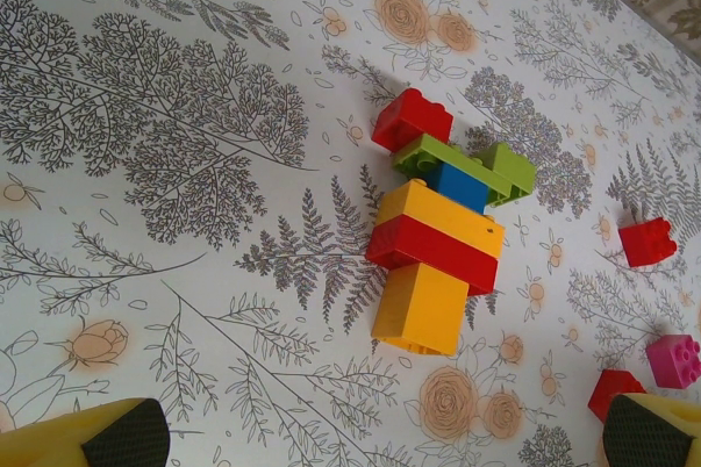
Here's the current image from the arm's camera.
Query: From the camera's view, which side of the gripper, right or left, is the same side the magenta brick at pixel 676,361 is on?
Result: right
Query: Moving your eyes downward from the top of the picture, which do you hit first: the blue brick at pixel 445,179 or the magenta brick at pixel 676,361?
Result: the blue brick
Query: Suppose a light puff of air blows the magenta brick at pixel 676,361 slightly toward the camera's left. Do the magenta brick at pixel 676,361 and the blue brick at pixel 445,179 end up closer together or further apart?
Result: closer together
